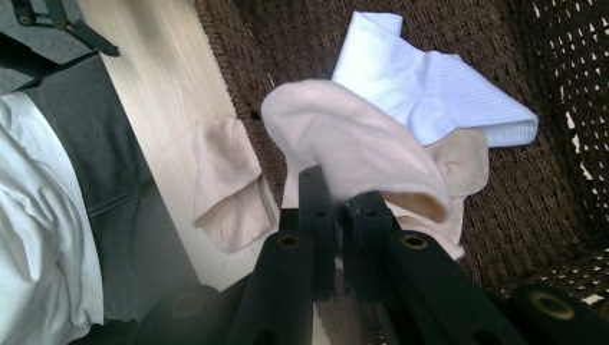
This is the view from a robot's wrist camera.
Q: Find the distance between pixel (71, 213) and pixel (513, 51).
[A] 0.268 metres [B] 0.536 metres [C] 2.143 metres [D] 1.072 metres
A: B
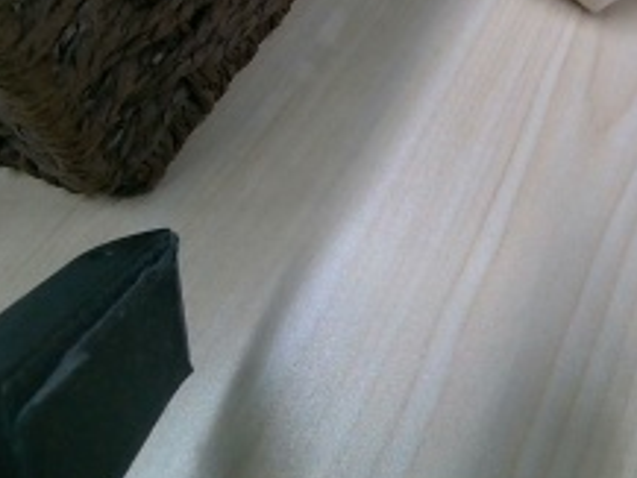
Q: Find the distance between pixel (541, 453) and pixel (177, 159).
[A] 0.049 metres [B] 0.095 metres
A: B
